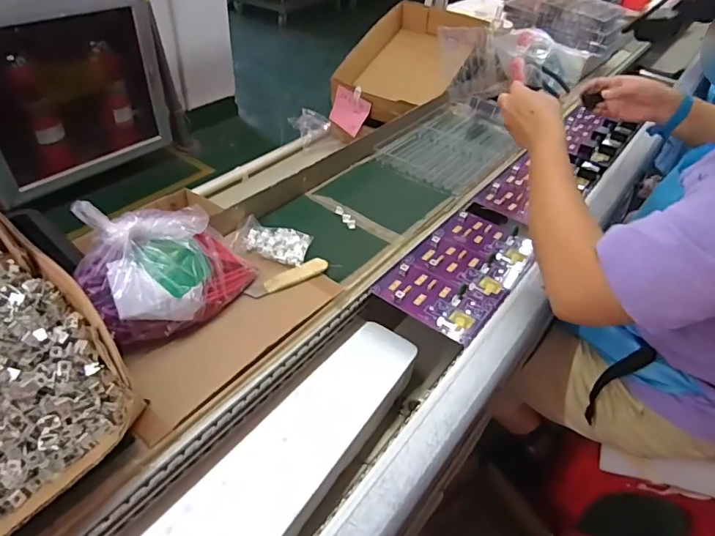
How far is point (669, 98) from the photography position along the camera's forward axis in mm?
814

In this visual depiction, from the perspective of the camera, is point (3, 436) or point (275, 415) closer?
point (3, 436)

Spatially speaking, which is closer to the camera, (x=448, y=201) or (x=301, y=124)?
(x=448, y=201)

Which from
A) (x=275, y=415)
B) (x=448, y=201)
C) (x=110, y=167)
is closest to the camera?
(x=275, y=415)

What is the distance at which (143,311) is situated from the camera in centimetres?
49.0

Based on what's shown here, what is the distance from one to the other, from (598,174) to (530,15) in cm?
70.1

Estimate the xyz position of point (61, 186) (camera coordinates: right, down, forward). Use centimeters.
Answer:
(-125.4, -34.7, 202.0)

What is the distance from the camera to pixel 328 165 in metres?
0.783

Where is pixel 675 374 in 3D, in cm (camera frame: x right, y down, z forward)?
(46.0, 15.4, 68.9)

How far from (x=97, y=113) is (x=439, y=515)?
201.2cm

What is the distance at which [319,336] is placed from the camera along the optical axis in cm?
57.0

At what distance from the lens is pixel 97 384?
1.403 feet

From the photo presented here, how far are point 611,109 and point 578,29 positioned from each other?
59.0 cm

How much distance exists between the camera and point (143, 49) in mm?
1921

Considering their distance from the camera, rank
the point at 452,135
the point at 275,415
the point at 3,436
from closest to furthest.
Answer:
the point at 3,436
the point at 275,415
the point at 452,135

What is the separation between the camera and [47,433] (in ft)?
1.300

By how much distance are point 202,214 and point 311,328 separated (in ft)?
0.584

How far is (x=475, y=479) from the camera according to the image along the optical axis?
41.06 inches

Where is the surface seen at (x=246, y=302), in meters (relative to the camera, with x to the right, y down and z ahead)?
(-0.135, 0.042, 0.580)

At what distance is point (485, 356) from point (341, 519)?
24.0 centimetres

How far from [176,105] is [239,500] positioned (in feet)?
7.465

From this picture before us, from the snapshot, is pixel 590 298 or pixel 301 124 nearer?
pixel 590 298

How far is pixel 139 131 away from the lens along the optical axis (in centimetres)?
215.8
